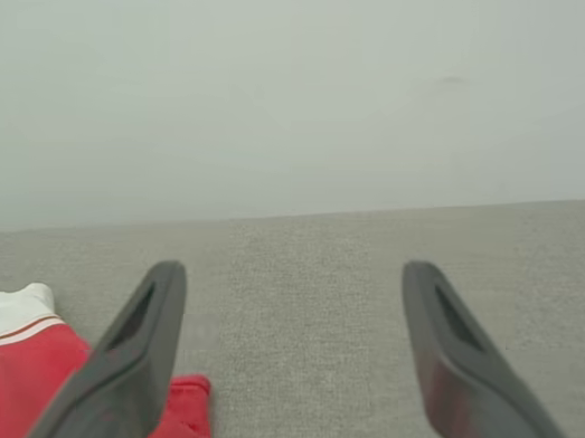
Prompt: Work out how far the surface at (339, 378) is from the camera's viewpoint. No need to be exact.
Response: 12 in.

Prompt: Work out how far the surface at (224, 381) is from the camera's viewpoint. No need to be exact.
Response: 12 in.

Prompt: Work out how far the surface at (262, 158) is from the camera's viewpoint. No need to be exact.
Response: 25 in.

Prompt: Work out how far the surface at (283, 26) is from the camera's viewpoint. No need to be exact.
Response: 22 in.

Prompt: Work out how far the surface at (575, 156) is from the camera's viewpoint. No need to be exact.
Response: 24 in.

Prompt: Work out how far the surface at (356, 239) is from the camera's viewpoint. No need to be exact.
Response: 17 in.

